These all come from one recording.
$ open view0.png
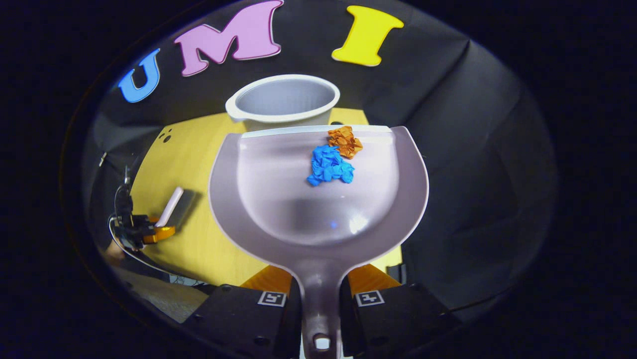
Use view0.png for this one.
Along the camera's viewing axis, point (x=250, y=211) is 15.2 centimetres out.
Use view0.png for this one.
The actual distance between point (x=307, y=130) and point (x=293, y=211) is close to 10.0 centimetres.
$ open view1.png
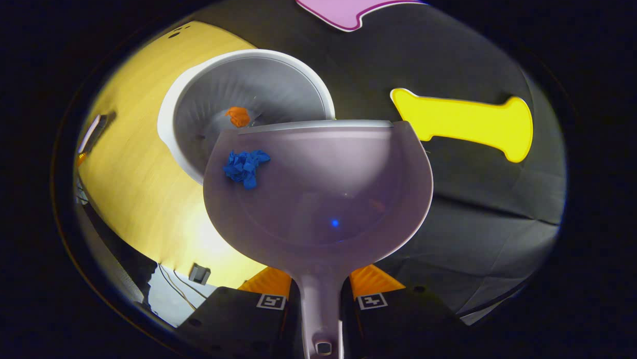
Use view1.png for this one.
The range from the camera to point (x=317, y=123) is 16.4 centimetres.
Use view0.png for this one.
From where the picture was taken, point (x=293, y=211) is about 15.6 centimetres away.
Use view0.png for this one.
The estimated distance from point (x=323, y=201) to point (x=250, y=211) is 7.8 centimetres.
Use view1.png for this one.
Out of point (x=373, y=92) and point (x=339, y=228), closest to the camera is point (x=339, y=228).
